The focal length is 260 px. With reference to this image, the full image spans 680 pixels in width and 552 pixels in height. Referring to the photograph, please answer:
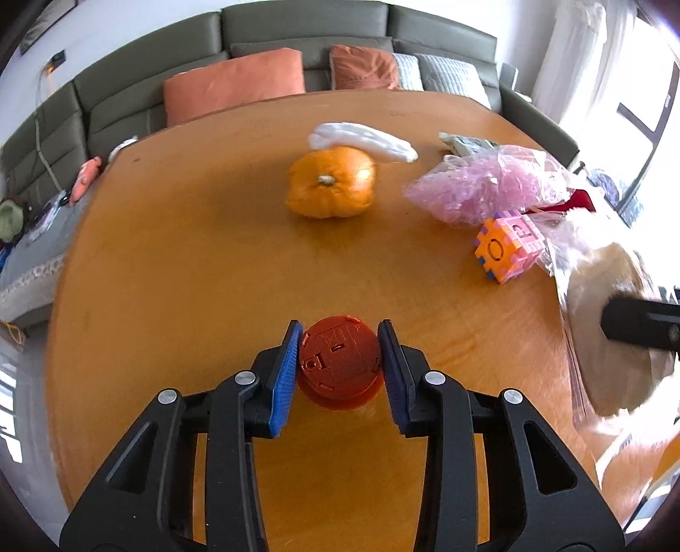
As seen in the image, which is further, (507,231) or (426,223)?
(426,223)

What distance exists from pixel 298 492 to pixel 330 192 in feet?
0.634

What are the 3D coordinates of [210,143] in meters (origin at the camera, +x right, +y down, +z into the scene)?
(-0.181, -0.176, 0.297)

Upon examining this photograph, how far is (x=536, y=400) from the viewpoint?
0.135 metres

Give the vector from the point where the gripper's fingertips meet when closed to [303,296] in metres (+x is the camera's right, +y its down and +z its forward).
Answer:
(-0.026, -0.018, 0.048)

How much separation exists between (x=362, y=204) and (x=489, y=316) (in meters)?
0.130

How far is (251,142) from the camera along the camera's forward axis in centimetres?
29.6

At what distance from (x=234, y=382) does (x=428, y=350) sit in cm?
12.8

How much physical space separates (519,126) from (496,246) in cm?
156.6

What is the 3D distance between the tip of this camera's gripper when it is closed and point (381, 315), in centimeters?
5.1

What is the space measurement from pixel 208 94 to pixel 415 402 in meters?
1.039

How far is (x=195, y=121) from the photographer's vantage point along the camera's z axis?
345 millimetres

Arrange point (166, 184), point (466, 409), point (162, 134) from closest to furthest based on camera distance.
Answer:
point (466, 409), point (166, 184), point (162, 134)

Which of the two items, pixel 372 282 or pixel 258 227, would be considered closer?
pixel 372 282

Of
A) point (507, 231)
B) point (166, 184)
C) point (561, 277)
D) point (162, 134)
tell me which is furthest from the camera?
point (162, 134)

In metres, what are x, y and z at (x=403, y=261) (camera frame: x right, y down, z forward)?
(0.048, -0.008, 0.201)

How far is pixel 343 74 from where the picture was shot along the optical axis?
817 millimetres

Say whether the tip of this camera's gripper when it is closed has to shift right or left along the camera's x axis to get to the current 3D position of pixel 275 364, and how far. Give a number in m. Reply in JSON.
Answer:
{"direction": "left", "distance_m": 0.023}

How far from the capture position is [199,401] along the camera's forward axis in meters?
0.069

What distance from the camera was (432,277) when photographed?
0.194 meters

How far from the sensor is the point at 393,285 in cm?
18.8

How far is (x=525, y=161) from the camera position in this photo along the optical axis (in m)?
0.155

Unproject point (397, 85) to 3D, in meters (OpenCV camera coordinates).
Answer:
(0.220, -0.745, 0.842)

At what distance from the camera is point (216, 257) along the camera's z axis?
0.631ft

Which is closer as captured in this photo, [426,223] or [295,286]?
[295,286]

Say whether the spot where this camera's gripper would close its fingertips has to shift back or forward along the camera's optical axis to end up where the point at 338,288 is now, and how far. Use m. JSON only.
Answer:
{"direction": "forward", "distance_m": 0.053}

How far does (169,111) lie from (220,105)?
8.44 inches
